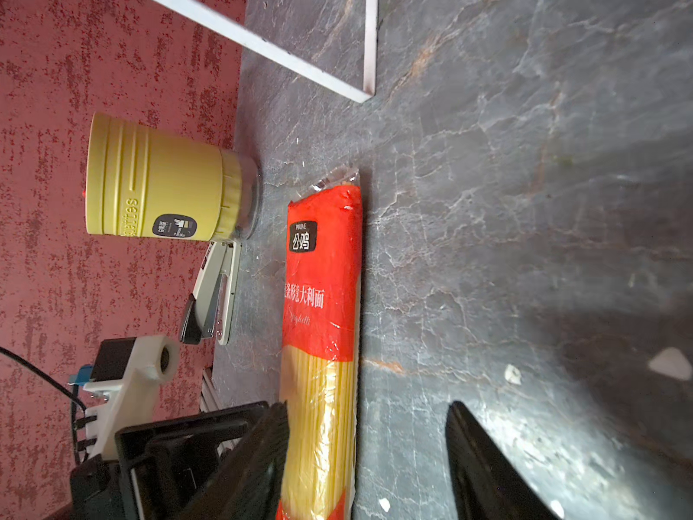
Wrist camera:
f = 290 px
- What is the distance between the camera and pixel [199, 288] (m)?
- 0.405 meters
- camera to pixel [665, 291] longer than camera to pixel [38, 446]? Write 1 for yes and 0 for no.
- 0
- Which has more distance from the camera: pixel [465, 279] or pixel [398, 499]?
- Pixel [398, 499]
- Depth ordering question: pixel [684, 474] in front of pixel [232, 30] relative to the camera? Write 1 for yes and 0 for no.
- 1
